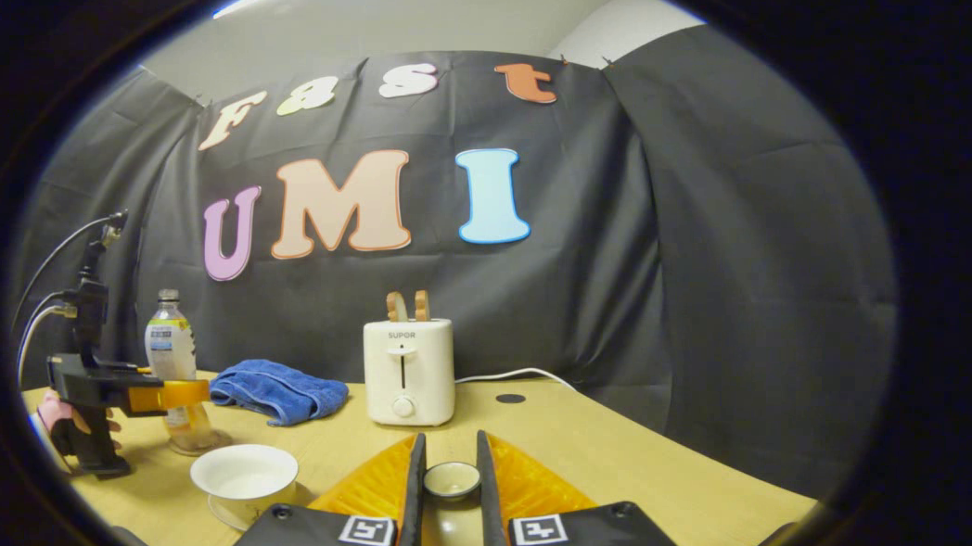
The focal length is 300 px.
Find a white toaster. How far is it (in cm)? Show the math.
Location: (406, 345)
Edges: (364, 375), (452, 371)
Span in the image = √((452 - 364)² + (375 - 371)²) = 88 px
True span ≈ 13.5 cm
Depth = focal length × true span / span in the image = 300 × 13.5 / 88 = 46.0 cm
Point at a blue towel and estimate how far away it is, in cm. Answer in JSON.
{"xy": [258, 385], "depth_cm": 42.4}
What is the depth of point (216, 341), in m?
0.679
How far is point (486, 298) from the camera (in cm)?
68.4
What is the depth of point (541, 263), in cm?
65.2
